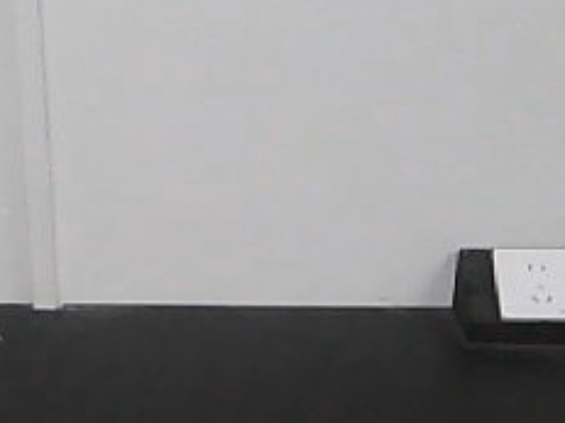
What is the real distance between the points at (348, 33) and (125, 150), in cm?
24.3
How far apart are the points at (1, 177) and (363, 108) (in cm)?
36.3
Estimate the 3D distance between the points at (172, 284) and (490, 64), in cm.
38.3
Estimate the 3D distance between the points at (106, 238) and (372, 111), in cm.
29.5
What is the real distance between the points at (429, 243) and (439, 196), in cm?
4.9
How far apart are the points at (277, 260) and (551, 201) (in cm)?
27.8
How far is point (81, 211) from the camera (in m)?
1.214
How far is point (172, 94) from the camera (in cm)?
116.2
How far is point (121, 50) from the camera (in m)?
1.146
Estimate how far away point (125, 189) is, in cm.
120.3
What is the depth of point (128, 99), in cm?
116.5
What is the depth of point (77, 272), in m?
1.246
